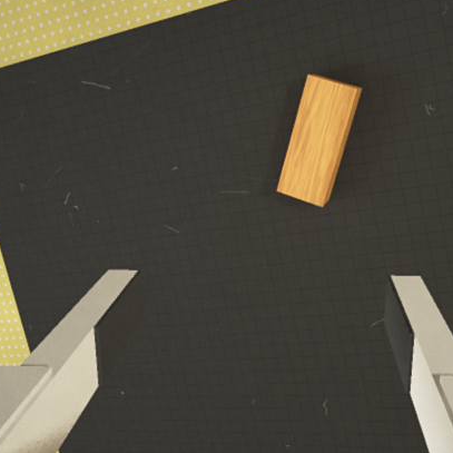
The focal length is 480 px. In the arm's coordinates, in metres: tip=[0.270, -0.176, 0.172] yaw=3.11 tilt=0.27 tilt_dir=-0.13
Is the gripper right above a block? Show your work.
Block: pixel (318, 139)
Where the gripper would land: (369, 162)
Error right in the picture ~ -0.034 m
Error up in the picture ~ 0.018 m
Picture right, in the arm's axes = (cos(yaw), sin(yaw)) = (cos(3.11), sin(3.11)) = (-1.000, 0.032)
Picture up, in the arm's axes = (-sin(yaw), cos(yaw)) = (-0.032, -1.000)
Move = error right * picture right + error up * picture up = -0.034 * (-1.000, 0.032) + 0.018 * (-0.032, -1.000) = (0.033, -0.019) m
Goal = tip + move = (0.270, -0.176) + (0.033, -0.019) = (0.303, -0.195) m
Distance to move = sqrt(0.033**2 + (-0.019)**2) = 0.038 m
Lined up (within 0.02 m)? 0.038 >= 0.02, so no
